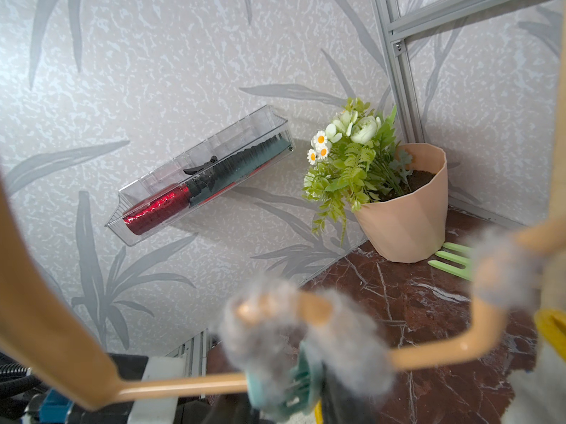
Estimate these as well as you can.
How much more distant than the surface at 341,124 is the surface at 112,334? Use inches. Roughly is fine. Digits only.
9
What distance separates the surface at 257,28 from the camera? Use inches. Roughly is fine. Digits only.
18
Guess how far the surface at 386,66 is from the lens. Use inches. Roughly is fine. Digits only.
21
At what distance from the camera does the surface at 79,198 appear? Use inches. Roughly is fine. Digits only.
19
